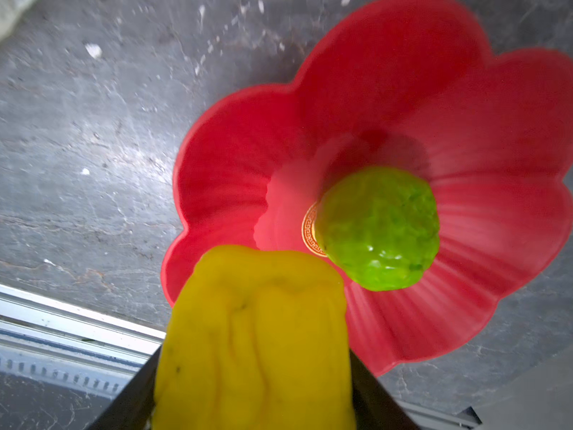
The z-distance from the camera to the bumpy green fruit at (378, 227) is 13.4 cm.
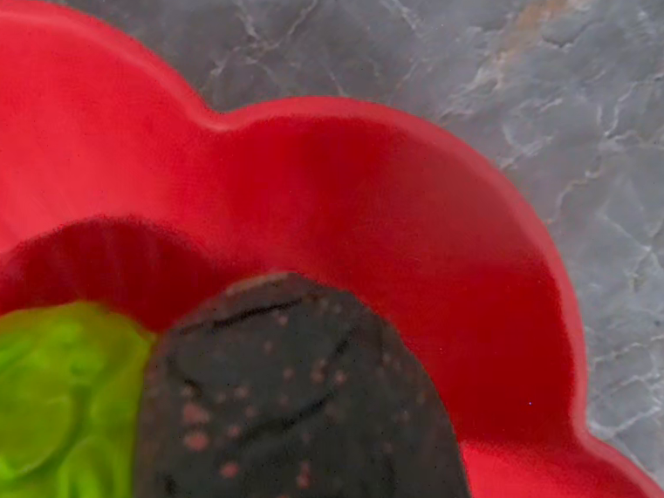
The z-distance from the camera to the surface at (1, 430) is 11.3 cm.
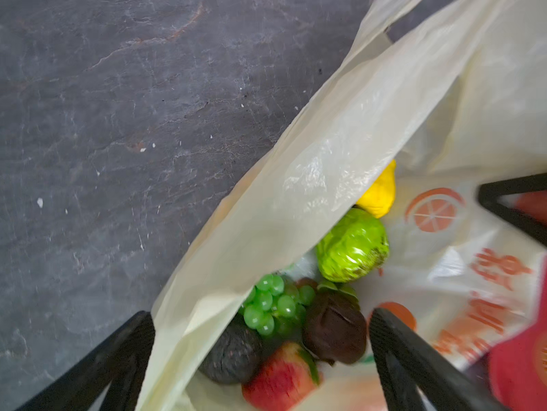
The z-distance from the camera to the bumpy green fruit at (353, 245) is 21.1 cm.
